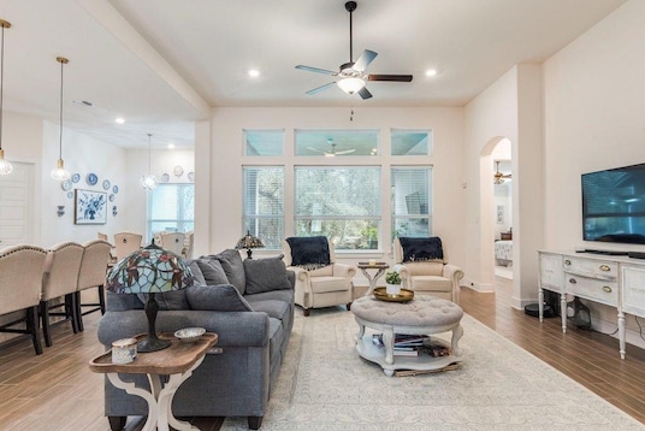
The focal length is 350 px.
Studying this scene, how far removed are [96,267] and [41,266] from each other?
927 mm

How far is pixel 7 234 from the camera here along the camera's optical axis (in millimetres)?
6045

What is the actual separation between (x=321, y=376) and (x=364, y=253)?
3776 mm

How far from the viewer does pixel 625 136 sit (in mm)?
3536

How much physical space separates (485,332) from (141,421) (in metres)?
3.33

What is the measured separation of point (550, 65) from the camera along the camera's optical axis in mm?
4635

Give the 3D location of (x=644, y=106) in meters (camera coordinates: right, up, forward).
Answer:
(3.06, 1.04, 3.33)

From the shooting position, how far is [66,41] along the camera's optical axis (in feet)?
11.6

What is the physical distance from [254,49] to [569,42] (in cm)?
386

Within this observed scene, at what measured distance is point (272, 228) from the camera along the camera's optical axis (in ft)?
21.5

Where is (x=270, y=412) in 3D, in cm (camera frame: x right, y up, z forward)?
(-34, -128, 227)

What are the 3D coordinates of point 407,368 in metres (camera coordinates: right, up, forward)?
(0.67, -1.21, 2.77)

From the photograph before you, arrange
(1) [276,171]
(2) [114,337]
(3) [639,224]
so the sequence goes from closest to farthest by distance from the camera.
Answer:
1. (2) [114,337]
2. (3) [639,224]
3. (1) [276,171]

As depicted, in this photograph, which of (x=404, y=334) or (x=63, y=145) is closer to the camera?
(x=404, y=334)

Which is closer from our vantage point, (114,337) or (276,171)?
(114,337)

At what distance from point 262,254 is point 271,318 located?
378 centimetres

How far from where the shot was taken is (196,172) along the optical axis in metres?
6.26

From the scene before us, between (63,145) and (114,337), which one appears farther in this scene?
(63,145)

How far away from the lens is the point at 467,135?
250 inches

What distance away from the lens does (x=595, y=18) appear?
3730 mm

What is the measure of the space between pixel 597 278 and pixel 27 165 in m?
8.48

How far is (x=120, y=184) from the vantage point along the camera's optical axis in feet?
29.3

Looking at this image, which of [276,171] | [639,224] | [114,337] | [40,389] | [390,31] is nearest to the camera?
[114,337]
